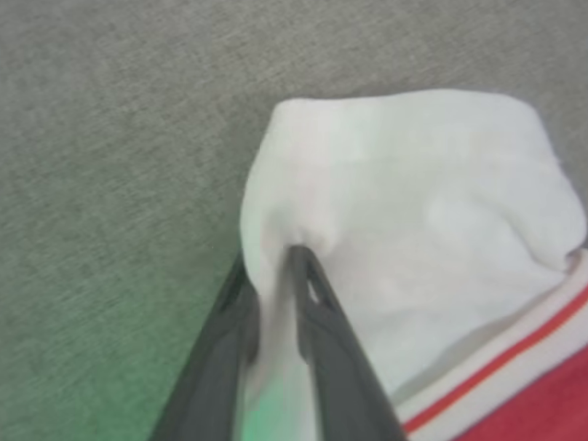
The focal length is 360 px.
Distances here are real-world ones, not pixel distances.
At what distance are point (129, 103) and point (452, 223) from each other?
99mm

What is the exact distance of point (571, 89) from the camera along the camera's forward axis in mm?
113

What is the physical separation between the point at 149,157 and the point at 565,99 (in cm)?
13.2

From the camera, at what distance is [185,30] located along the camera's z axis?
101mm

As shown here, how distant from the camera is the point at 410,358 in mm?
101

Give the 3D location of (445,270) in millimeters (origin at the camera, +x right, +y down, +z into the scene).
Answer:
(43, 14, 102)

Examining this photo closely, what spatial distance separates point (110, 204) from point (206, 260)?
31mm

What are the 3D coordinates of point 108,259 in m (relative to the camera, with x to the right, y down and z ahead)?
(-0.050, 0.010, 0.095)

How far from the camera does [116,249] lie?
0.10 m

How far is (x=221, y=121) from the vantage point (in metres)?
0.10

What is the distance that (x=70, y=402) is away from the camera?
0.309 ft

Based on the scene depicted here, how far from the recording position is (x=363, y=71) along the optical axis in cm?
10.5

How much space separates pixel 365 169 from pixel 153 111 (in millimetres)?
63

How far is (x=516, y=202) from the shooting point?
104mm
